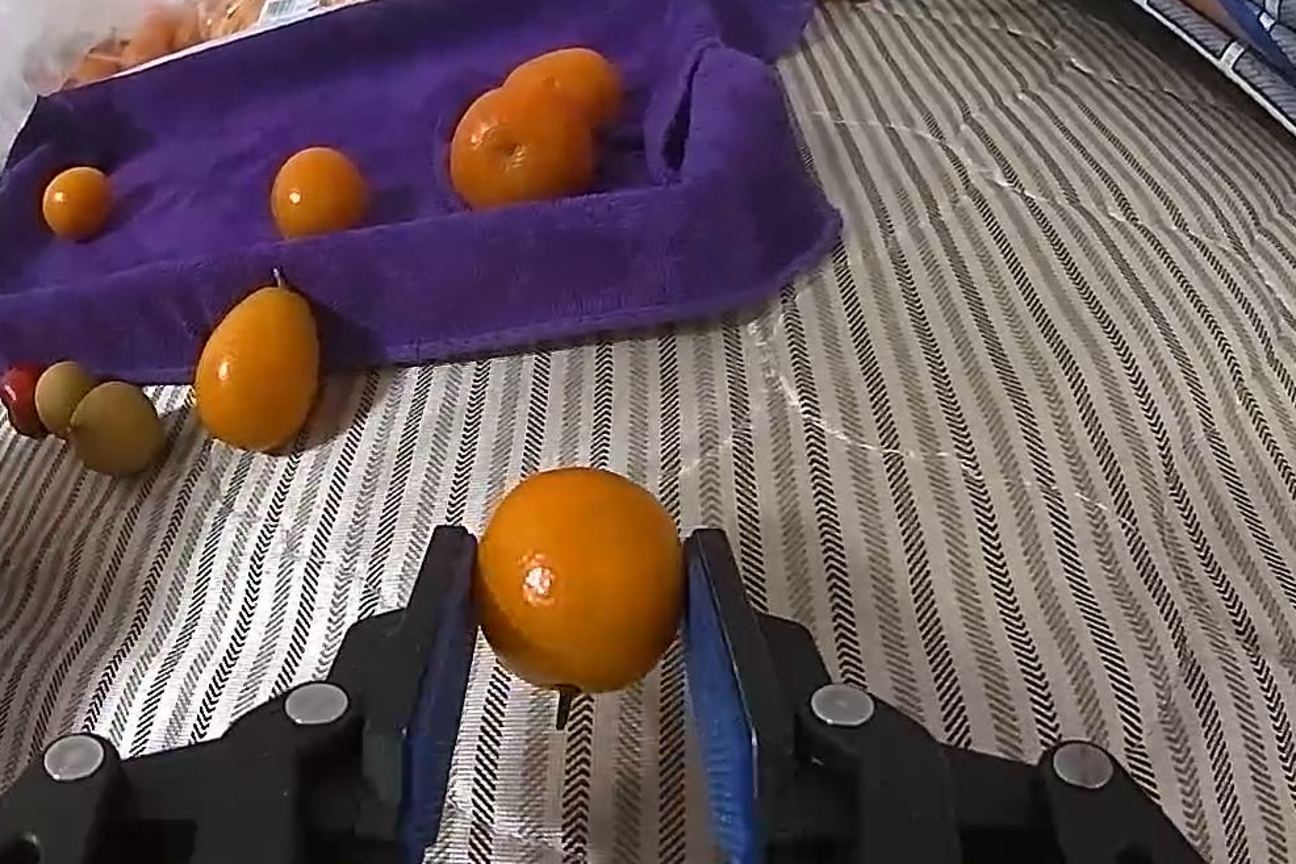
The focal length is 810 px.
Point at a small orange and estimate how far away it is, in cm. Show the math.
Position in the image: (522, 142)
Edges: (450, 154), (592, 132)
Apparent size = √((592 − 450)² + (154 − 132)²) = 144 px
Real size ≈ 4.1 cm
Distance = focal length × real size / apparent size = 810 × 4.1 / 144 = 23.1 cm
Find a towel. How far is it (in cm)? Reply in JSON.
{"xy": [705, 208], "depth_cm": 18.1}
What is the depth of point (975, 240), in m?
0.20
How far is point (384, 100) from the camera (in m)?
0.33
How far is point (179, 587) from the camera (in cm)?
17.2
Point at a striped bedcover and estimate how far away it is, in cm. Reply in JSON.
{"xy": [1113, 439], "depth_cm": 14.7}
